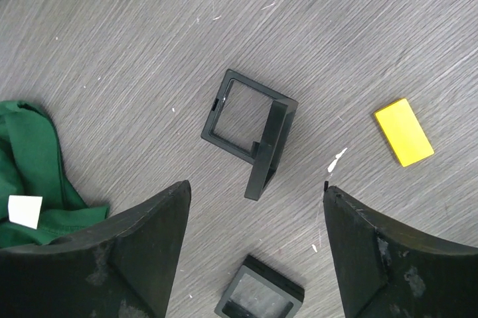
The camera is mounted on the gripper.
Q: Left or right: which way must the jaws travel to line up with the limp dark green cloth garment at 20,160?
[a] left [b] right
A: [a]
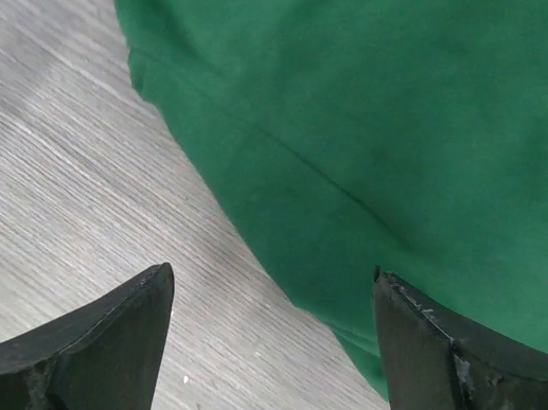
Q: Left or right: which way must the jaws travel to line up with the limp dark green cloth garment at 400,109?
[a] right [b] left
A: [a]
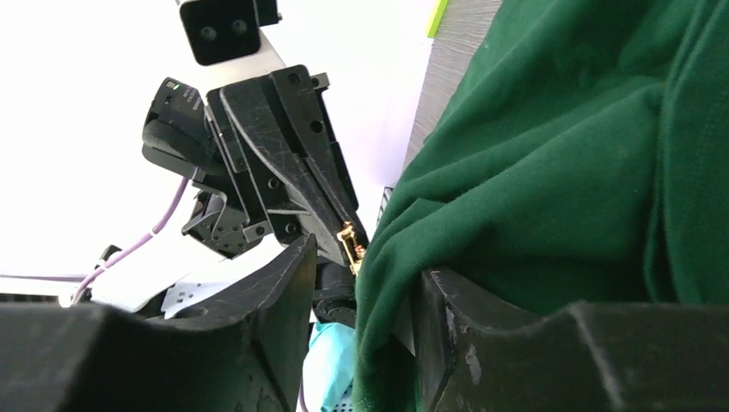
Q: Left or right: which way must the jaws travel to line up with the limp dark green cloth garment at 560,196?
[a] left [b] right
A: [b]
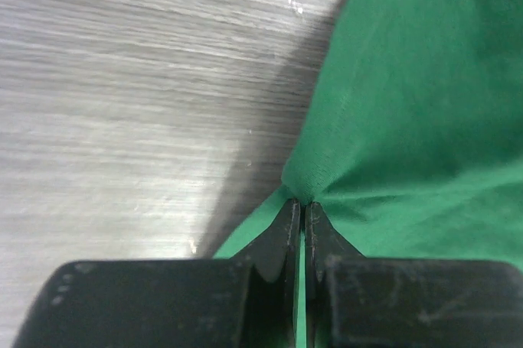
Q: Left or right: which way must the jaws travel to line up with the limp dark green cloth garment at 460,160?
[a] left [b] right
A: [b]
